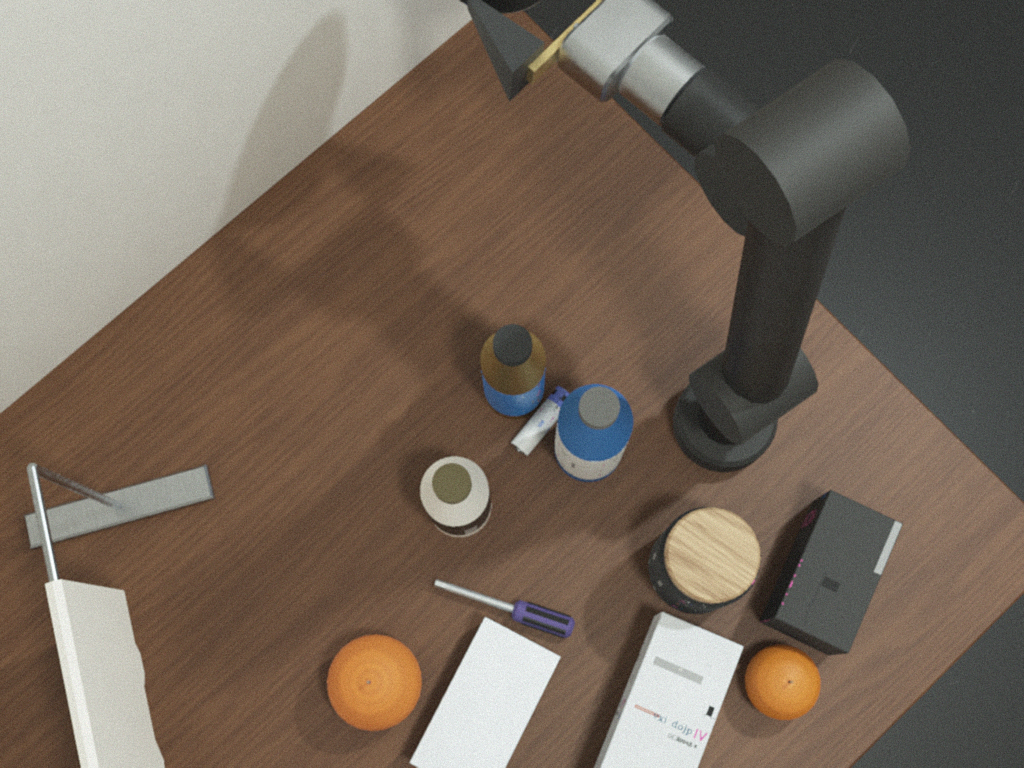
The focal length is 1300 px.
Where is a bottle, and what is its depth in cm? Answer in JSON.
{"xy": [456, 496], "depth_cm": 98.4}
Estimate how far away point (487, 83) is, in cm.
120.4
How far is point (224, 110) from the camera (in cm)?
101.6
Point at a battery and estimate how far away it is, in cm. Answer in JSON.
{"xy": [540, 422], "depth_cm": 111.2}
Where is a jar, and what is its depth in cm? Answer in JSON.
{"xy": [704, 560], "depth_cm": 98.7}
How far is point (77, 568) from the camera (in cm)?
110.5
